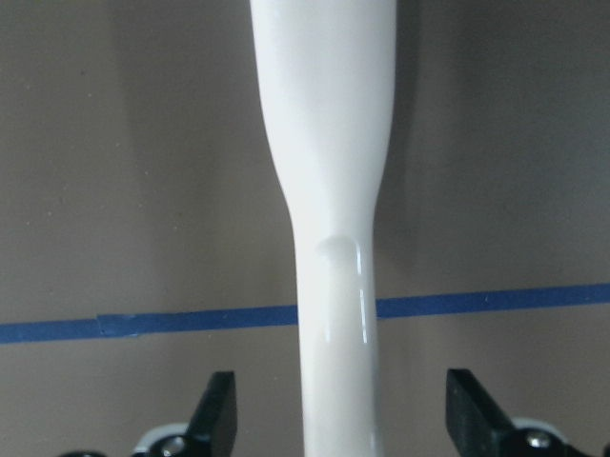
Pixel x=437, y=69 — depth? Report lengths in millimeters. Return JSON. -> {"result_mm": 169}
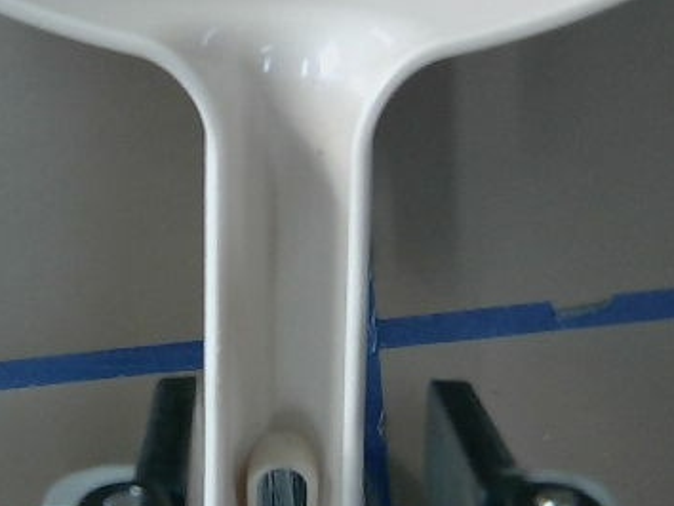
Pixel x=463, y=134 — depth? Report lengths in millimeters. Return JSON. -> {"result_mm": 227}
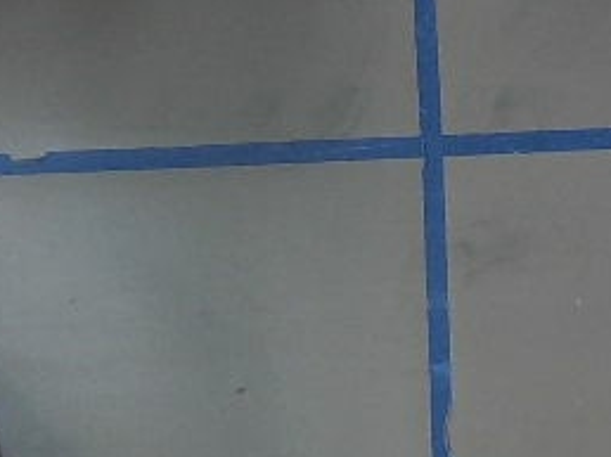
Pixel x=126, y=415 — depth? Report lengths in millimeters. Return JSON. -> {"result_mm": 523}
